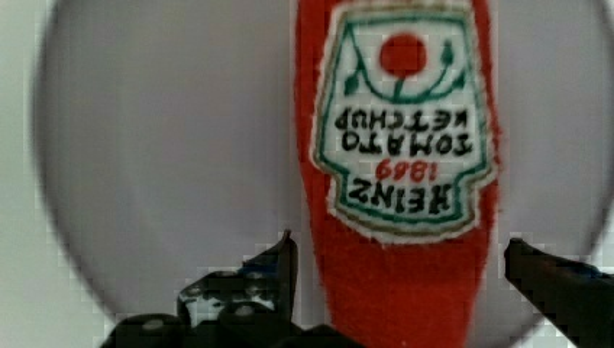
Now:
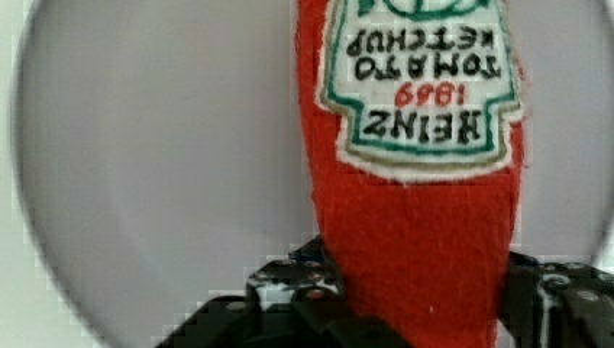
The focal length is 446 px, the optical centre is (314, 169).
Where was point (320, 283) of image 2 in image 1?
on the gripper
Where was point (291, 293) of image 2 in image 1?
on the gripper
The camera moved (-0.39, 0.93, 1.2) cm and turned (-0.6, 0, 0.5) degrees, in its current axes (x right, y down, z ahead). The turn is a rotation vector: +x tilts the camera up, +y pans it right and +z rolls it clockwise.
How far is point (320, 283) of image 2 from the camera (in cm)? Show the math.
Same point in image 1: it moves with the camera, so can't triangulate
Estimated depth ≈ 11.7 cm
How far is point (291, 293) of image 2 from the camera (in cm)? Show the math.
Same point in image 1: it moves with the camera, so can't triangulate
Estimated depth ≈ 11.1 cm
